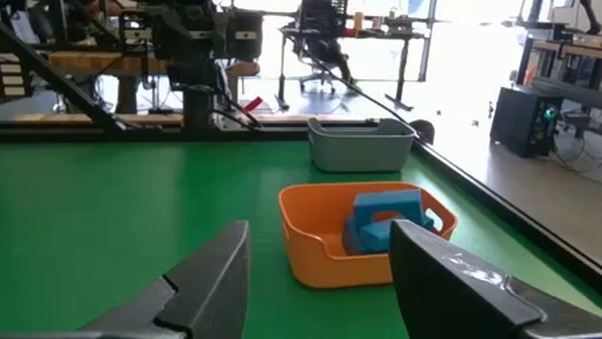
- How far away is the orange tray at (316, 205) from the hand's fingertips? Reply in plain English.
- I estimate 13.1in.
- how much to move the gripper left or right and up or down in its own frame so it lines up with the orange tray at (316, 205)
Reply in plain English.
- Go 0.6in to the right and 5.2in down.
